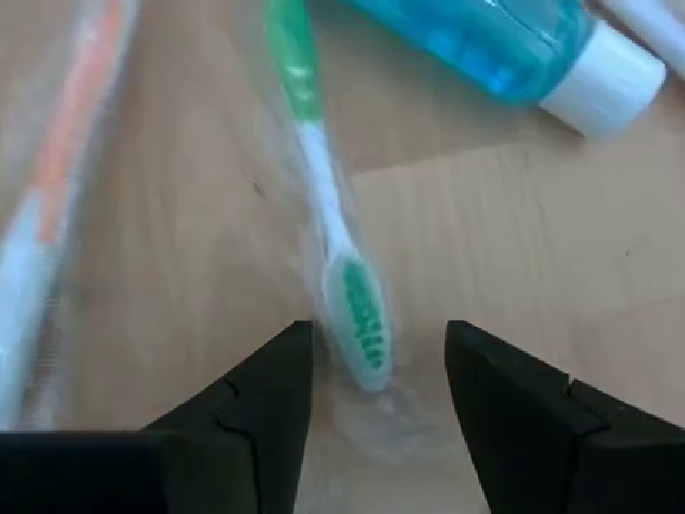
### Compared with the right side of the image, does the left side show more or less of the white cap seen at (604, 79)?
Less.

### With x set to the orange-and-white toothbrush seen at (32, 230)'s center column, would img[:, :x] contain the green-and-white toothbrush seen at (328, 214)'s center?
No.

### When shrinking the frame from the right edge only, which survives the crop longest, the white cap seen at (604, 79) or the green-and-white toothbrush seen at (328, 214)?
The green-and-white toothbrush.

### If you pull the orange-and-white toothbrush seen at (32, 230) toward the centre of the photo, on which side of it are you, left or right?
Right.

